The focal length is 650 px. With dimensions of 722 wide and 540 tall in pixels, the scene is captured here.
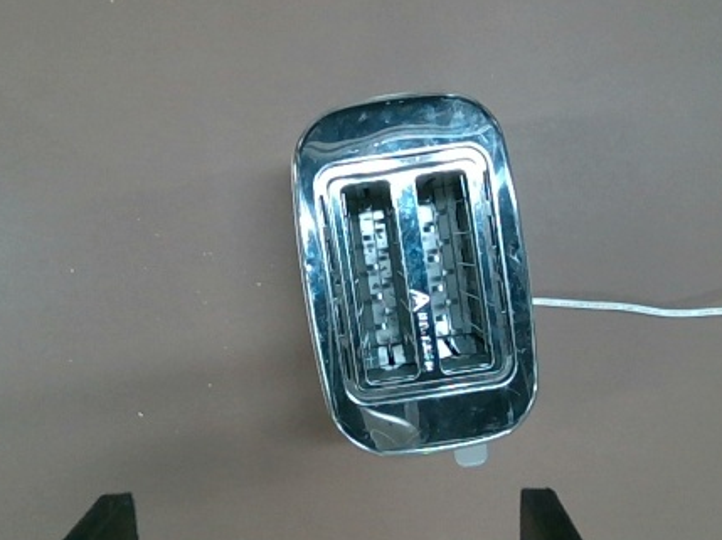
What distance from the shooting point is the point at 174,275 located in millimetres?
632

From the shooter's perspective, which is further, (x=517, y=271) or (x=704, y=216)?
(x=704, y=216)

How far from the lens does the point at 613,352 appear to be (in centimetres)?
62.9

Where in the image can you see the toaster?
(418, 271)

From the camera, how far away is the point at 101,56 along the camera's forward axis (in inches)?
24.72

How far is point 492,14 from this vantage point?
2.036ft

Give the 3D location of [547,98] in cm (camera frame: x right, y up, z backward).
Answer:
(18.0, 16.5, -62.2)

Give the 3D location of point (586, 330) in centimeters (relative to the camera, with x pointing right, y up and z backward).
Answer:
(21.9, -5.9, -62.8)

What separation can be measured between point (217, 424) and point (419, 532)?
8.83 inches

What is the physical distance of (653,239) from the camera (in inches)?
24.58

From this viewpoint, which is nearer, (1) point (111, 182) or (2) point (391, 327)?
(2) point (391, 327)

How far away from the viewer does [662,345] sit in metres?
0.627

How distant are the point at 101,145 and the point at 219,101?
12.1 cm

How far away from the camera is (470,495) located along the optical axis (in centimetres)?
63.6

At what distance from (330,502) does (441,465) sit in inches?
4.51

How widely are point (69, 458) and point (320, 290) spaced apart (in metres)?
0.361

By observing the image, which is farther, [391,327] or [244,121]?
[244,121]

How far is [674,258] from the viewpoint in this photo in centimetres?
62.5
